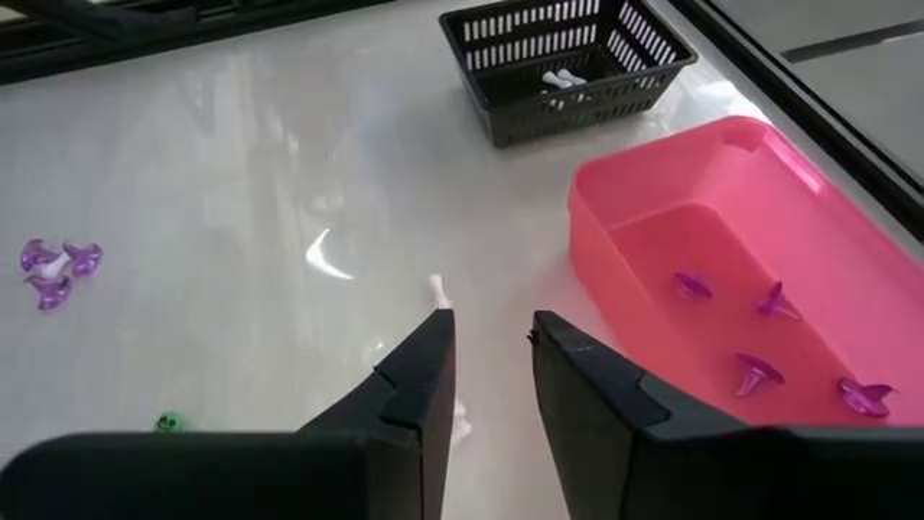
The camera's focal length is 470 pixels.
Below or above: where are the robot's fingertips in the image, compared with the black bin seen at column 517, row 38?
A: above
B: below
B
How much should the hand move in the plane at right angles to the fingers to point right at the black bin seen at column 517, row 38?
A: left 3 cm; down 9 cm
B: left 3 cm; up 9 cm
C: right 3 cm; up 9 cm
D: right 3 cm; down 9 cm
C
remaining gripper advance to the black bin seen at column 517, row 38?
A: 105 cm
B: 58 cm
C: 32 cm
C
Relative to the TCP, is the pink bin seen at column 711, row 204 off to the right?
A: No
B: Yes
B
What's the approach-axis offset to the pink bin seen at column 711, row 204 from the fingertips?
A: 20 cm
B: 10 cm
A
